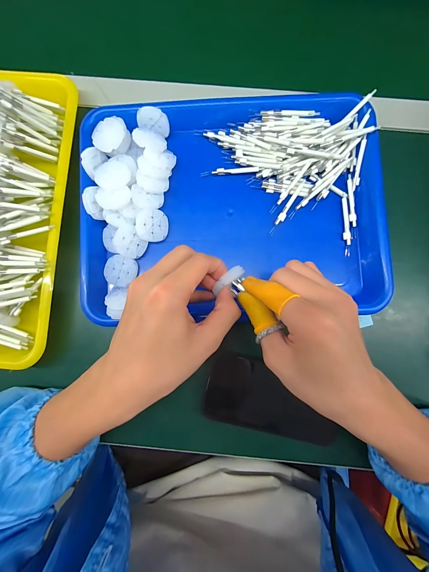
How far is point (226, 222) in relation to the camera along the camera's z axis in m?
0.293

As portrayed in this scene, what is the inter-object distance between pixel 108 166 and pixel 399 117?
39.3 cm

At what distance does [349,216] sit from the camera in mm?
292

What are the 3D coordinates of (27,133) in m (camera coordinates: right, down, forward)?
(-0.198, -0.162, 0.265)

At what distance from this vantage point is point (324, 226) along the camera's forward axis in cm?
29.3

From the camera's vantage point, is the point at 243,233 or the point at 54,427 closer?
the point at 54,427

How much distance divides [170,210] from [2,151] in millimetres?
192

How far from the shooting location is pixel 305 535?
0.287 meters

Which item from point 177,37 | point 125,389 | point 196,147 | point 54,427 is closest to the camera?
point 125,389

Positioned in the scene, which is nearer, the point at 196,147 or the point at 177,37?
the point at 196,147

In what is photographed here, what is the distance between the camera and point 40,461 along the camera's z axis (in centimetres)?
20.6

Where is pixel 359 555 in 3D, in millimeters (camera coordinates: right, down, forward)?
(129, 240, 223)

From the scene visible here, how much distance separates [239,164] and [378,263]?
0.192 meters

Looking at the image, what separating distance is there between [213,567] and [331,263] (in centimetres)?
32.2

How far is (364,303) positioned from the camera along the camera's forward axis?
27.7 cm

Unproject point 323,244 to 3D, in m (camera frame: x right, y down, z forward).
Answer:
(0.128, -0.049, 0.293)

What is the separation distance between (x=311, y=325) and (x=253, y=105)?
0.261 m

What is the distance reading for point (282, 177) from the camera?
0.290 meters

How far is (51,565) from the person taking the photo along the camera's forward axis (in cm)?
20.8

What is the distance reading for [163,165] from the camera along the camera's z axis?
278 mm

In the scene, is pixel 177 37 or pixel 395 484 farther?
pixel 177 37

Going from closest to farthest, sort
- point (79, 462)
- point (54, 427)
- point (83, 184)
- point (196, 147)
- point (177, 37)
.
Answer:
point (54, 427), point (79, 462), point (83, 184), point (196, 147), point (177, 37)

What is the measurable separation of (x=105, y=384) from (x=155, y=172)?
0.218 metres
